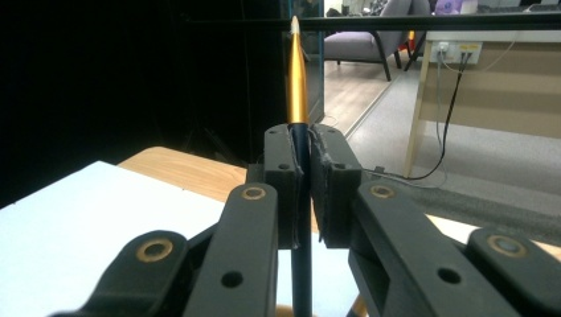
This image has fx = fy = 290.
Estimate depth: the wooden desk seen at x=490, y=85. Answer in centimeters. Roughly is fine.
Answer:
About 114 cm.
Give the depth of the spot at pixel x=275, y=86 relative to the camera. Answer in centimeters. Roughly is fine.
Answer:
About 142 cm.
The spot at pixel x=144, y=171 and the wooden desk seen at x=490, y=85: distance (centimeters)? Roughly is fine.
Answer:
About 129 cm.
